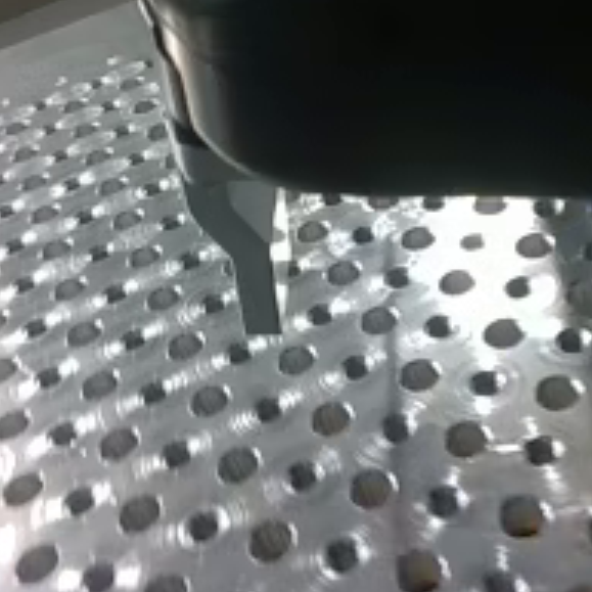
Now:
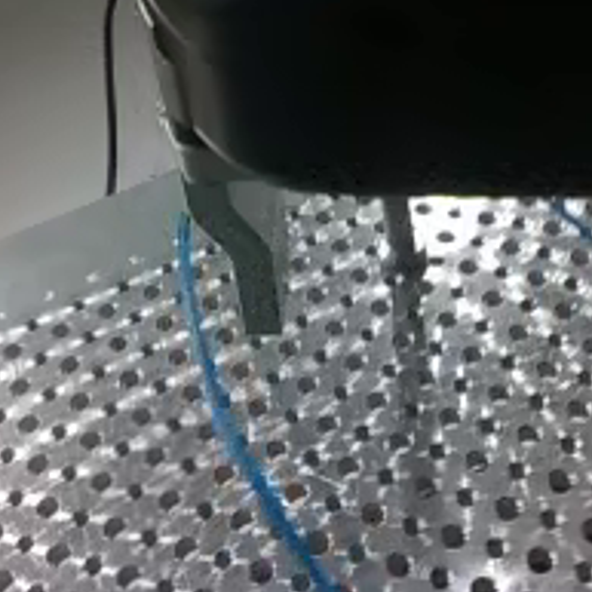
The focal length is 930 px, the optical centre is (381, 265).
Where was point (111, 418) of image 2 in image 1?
[137, 167]
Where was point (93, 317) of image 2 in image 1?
[116, 90]
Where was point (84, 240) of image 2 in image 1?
[106, 35]
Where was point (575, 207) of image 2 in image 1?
out of view
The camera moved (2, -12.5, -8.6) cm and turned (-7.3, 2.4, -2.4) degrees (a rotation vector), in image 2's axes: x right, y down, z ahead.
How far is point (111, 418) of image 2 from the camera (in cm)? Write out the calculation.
Match in image 1: (137, 167)
Lens distortion: small
With the camera's turn undone = (137, 167) rotated by (7.3, -2.4, 2.4) degrees = (96, 32)
Disparity in y = 32 - 418 = -386 px
Pixels from centre = 32 - 265 = -233 px
Depth = (focal length × move down - pixels from centre × move ahead) / disparity = (930 × (-12.5) - (-233) × (-8.6)) / (-386) = (-11625 - 2003.8) / (-386) = -13628.8 / (-386) = 35.3 cm
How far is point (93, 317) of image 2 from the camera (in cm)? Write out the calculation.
Match in image 1: (116, 90)
Lens distortion: small
With the camera's turn undone = (116, 90) rotated by (7.3, -2.4, 2.4) degrees = (74, -52)
Disparity in y = -52 - 317 = -369 px
Pixels from centre = -52 - 265 = -317 px
Depth = (focal length × move down - pixels from centre × move ahead) / disparity = (930 × (-12.5) - (-317) × (-8.6)) / (-369) = (-11625 - 2726.2) / (-369) = -14351.2 / (-369) = 38.9 cm
